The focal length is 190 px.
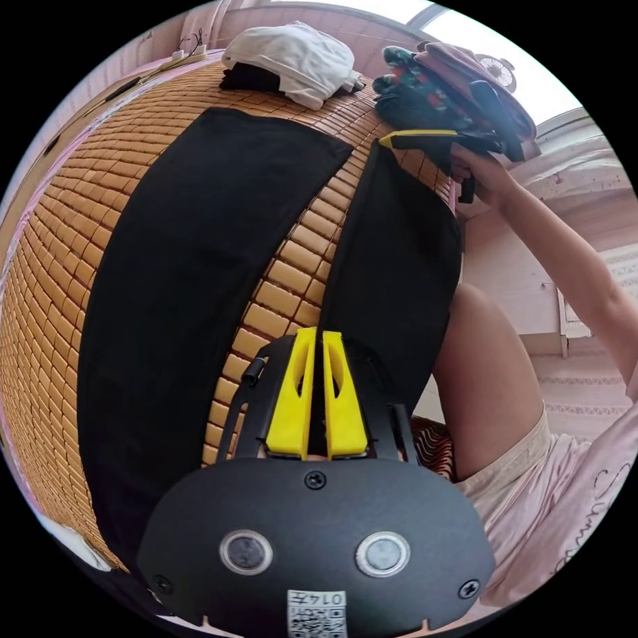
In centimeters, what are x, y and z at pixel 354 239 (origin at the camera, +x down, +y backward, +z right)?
(-7.9, -18.0, 3.5)

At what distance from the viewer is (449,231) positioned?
0.730ft

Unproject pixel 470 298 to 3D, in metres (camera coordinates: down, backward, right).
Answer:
(-0.033, -0.233, 0.225)

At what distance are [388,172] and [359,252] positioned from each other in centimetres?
14.9

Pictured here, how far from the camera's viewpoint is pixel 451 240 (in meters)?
0.22

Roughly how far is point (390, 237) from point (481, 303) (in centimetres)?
17.5

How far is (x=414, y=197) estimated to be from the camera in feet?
0.70

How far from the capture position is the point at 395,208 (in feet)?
0.65

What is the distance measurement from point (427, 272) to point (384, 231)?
0.07 m

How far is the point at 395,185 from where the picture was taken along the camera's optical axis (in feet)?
0.68

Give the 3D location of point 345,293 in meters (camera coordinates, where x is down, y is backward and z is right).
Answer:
(-0.023, -0.175, 0.024)

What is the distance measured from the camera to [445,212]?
228 mm

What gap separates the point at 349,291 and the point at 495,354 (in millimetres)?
228

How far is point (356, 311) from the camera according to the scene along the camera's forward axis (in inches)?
6.91

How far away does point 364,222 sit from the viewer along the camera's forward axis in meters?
0.19

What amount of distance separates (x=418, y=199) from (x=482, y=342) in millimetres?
218

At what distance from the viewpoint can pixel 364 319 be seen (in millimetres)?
177

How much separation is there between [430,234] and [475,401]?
243 millimetres
